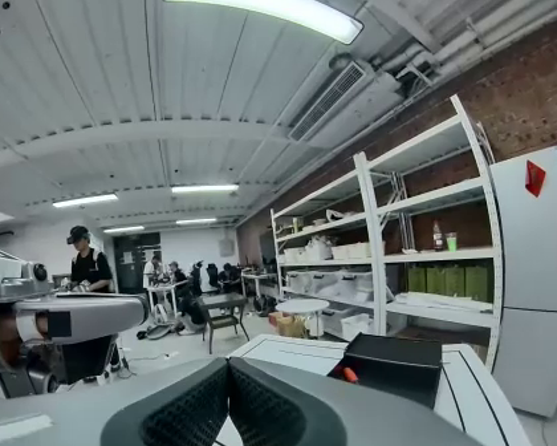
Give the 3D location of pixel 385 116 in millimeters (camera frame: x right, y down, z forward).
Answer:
(1256, -1232, 2219)

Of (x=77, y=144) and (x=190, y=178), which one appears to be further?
(x=190, y=178)

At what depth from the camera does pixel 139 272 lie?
4.482m

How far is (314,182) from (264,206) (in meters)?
2.003

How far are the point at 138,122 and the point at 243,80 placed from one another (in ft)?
4.325

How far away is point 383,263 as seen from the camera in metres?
1.796

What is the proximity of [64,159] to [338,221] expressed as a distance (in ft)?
12.637

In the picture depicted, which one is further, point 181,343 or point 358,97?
point 181,343

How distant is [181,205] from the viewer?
195.74 inches

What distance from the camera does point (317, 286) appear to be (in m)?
2.514

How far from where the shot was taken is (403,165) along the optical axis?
1982 mm

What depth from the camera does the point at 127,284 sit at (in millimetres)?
4262

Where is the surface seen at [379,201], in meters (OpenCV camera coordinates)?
(1.253, -0.289, 2.491)

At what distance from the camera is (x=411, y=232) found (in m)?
2.093

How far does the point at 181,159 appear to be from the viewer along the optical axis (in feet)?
10.095

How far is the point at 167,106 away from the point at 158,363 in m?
3.067

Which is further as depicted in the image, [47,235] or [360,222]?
[47,235]

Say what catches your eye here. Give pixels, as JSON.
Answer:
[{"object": "box", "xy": [407, 369]}]
